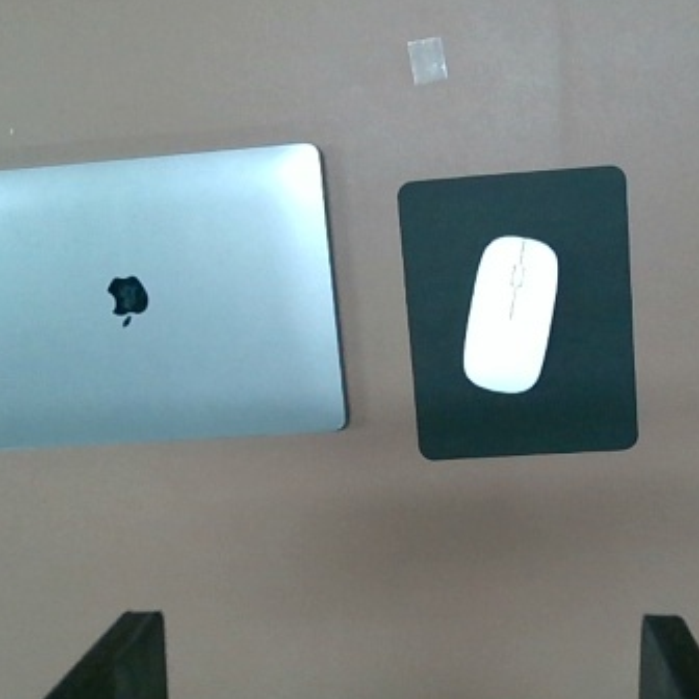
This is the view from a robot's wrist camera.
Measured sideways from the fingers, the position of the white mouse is 5.1 centimetres right.
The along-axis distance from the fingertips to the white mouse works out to 42.8 centimetres.
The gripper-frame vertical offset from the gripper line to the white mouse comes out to 4.0 centimetres up.
